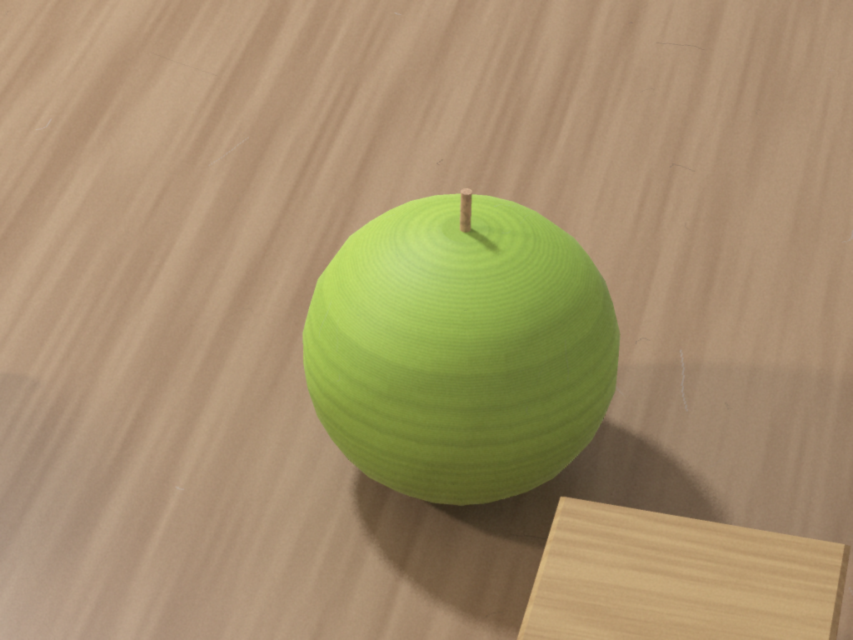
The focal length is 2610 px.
Point (37,385) lies at roughly 646 millimetres from the camera.
Going straight from point (686,559) to point (735,593) covers 14 millimetres.
The camera depth at point (505,286) is 574 millimetres.
Point (49,136) has a depth from the camera of 736 millimetres.
As the crow flies, point (828,40) to point (37,385) is 277 millimetres.
Between point (735,593) and point (175,34), the one more in the foreground is point (735,593).
For point (686,559) versus point (828,40), closer to the camera is point (686,559).
